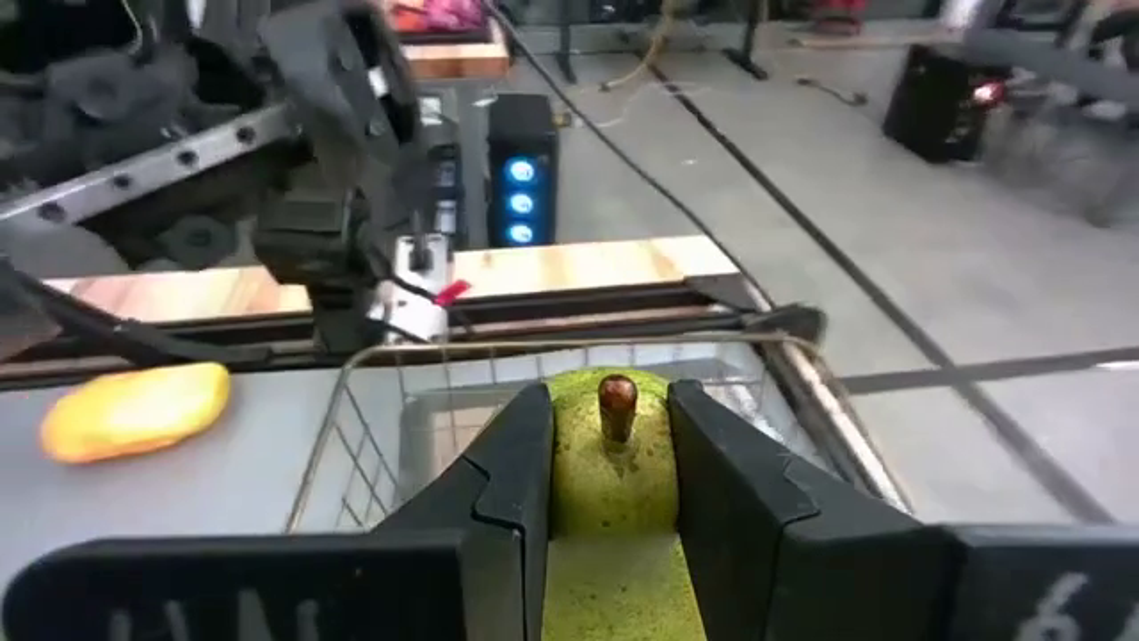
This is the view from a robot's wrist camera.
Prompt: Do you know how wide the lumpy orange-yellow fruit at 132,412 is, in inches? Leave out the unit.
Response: 2.3

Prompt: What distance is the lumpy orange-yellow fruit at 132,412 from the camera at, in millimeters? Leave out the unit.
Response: 398

